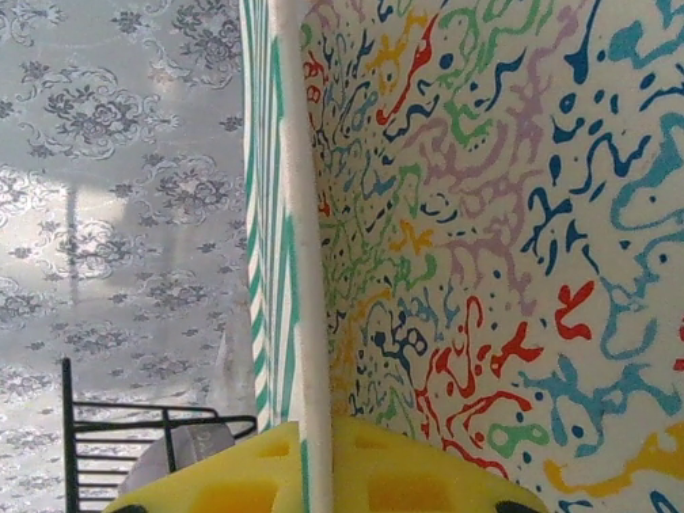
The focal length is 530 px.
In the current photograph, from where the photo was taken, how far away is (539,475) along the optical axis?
0.429 ft

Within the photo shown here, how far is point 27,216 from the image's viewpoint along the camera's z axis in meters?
0.336

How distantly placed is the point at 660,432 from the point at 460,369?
58mm

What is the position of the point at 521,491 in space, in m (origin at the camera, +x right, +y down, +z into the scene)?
(0.022, 0.029, 0.067)

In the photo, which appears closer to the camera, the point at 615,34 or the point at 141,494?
the point at 141,494

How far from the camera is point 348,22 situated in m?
0.203

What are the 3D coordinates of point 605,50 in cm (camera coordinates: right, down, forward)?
(5.3, -4.1, 10.8)

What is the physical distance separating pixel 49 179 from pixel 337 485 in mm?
322

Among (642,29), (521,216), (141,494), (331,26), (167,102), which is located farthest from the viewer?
(167,102)

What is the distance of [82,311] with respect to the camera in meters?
0.420

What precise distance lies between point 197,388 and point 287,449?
0.520 m

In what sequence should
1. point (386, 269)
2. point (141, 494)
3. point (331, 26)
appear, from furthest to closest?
point (331, 26)
point (386, 269)
point (141, 494)

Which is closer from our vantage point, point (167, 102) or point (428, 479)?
point (428, 479)

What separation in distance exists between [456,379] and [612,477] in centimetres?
5.0

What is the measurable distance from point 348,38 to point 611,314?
0.145m

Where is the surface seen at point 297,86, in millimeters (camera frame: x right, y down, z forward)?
(-6, -22, 67)

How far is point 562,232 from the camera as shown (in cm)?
12.2

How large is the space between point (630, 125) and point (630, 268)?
1.10 inches

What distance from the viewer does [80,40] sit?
0.872 feet

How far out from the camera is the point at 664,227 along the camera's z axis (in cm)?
10.1

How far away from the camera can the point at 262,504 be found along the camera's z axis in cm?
7.1

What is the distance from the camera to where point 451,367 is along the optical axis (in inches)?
6.24

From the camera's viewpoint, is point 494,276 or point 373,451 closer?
point 373,451
